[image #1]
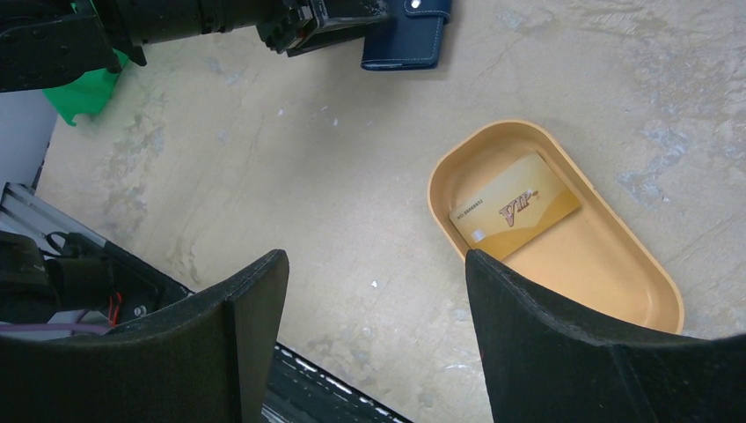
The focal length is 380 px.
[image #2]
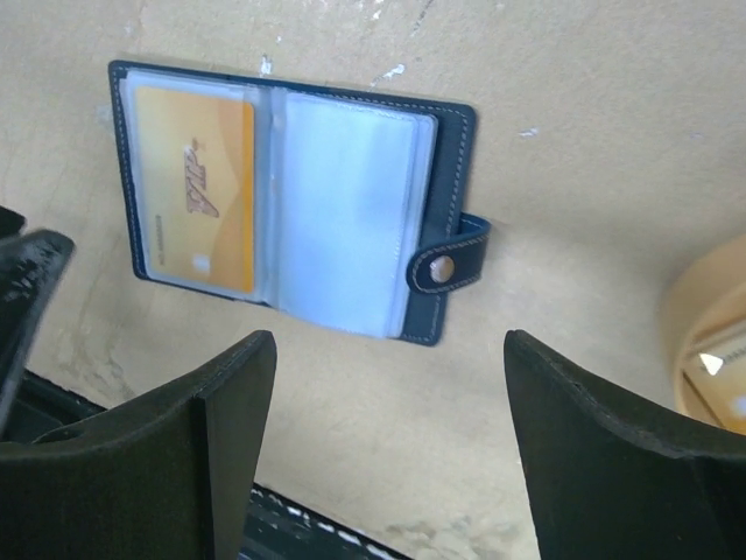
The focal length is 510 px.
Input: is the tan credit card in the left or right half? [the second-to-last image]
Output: right
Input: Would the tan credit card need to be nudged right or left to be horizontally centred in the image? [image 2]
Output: right
